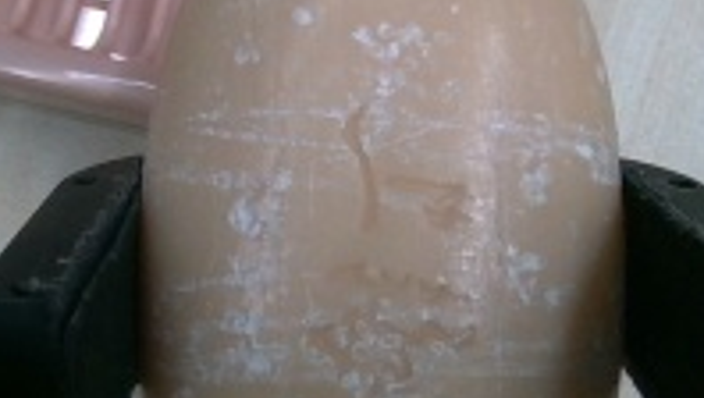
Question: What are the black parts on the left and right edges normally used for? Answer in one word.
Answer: Gripping

Question: distance from camera to the soap near 378,254?
Answer: It's about 7.4 centimetres away.

Question: Depth check: which is nearer the camera, the point at 76,151 or the point at 581,8?
Answer: That's the point at 581,8.

Question: Which of the two, the point at 624,83 or the point at 702,335, is further from the camera?
Answer: The point at 624,83, I'd say.

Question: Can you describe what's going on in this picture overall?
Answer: A rounded tan object, with whitish flecks, streaks and dents on its surface, sits between two black jaws. Part of a shiny pink ribbed item shows in the upper left corner, and the surface behind is pale.

